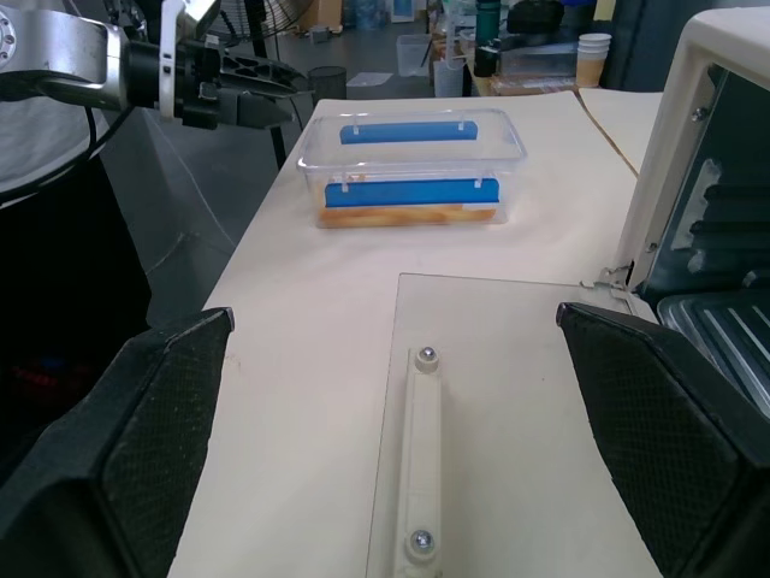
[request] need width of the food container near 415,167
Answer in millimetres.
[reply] About 176 mm.
